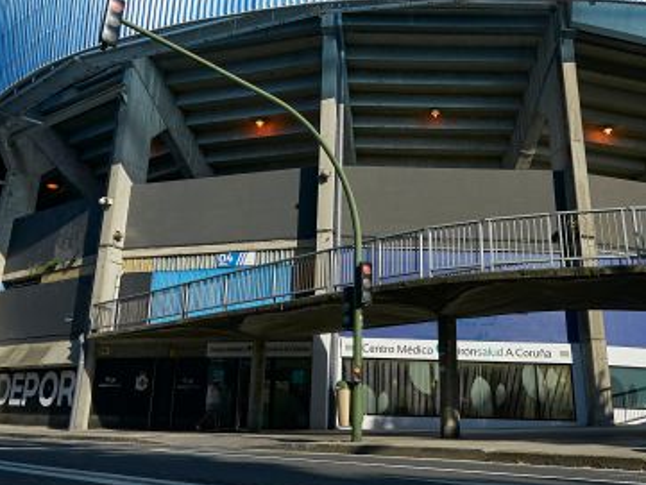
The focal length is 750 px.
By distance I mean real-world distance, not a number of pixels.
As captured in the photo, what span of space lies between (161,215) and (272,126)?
15.4ft

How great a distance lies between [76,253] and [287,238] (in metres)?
8.62

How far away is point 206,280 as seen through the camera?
64.8 ft

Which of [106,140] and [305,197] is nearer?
[305,197]

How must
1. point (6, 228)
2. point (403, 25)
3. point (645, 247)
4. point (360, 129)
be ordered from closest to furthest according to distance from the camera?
point (645, 247), point (403, 25), point (360, 129), point (6, 228)

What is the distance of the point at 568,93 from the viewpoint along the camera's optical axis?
1981 centimetres

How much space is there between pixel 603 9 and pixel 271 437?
1417cm

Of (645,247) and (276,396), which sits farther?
(276,396)

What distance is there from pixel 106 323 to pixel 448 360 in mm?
11598

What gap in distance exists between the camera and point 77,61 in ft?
81.7

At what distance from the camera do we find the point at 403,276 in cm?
1495

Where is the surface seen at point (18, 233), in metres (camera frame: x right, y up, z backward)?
(-11.04, 0.58, -30.64)

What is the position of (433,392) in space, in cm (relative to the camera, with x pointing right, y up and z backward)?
(321, -412, -2150)

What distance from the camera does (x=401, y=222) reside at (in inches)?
845

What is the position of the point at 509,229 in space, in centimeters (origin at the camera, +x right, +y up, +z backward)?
(390, 28, -1530)

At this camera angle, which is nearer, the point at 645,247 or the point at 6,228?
the point at 645,247

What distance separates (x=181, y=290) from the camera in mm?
20925

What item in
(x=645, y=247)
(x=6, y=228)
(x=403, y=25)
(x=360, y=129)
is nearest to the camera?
(x=645, y=247)

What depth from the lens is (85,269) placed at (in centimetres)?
2627

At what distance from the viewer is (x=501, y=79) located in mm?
23351

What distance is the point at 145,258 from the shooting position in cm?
2449

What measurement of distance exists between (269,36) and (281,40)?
44 cm

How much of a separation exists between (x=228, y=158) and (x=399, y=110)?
687cm
